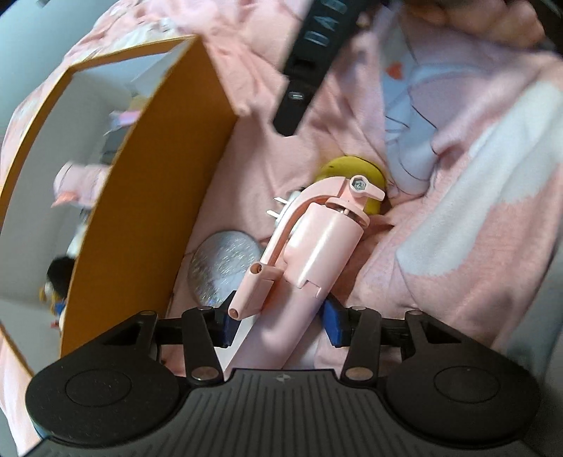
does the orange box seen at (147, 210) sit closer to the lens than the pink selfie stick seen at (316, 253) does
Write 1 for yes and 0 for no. 0
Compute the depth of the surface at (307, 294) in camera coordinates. approx. 0.126 m
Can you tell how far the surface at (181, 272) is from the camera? approx. 0.213 m
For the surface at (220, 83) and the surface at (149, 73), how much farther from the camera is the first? approx. 0.044 m
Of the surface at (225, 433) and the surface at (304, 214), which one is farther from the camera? the surface at (304, 214)
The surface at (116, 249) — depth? approx. 0.139 m
